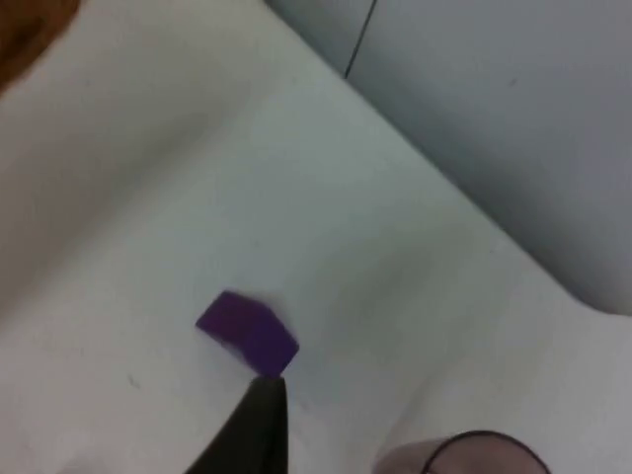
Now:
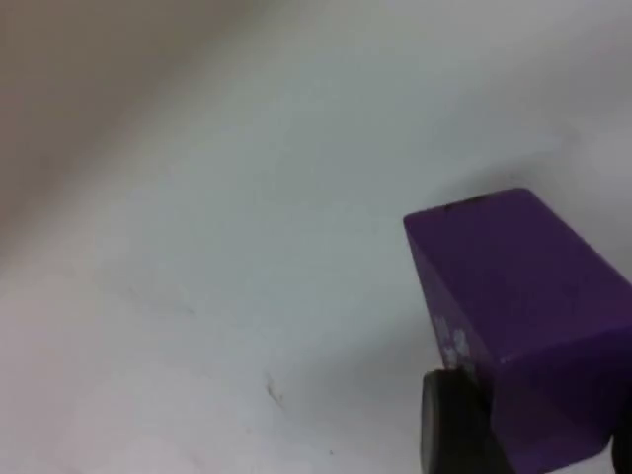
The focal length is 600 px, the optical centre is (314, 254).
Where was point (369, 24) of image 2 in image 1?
[157, 189]
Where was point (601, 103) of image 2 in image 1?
[271, 213]
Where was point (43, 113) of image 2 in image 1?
out of view
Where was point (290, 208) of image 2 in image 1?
[129, 280]
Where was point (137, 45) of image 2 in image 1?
[34, 211]
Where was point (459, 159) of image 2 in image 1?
[210, 246]
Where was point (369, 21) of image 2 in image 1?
[157, 187]
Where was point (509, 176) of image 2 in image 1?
[235, 251]
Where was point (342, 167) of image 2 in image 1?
[153, 257]
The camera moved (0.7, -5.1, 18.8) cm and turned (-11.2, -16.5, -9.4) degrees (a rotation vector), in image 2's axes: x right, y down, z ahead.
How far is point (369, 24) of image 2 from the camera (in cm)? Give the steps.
In image 1: (157, 189)
Lens distortion: small
Without the rotation = (157, 189) rotated by (11.2, 16.5, 9.4) degrees = (353, 59)
Parallax in y = 59 - 24 = 35 px
Pixels from centre = 59 - 254 = -195 px
Depth = (focal length * move down - pixels from centre * move ahead) / parallax = (600 * (-5.1) - (-195) * 18.8) / 35 = (-3060 - (-3666)) / 35 = 606 / 35 = 17.3 cm
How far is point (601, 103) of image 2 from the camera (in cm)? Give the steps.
In image 1: (271, 213)
Lens distortion: small
Without the rotation = (271, 213) rotated by (11.2, 16.5, 9.4) degrees = (465, 97)
Parallax in x = 465 - 601 = -136 px
Pixels from centre = 465 - 314 = 151 px
Depth = (focal length * move right - pixels from centre * move ahead) / parallax = (600 * 0.7 - 151 * 18.8) / (-136) = (420 - 2838.8) / (-136) = -2418.8 / (-136) = 17.8 cm
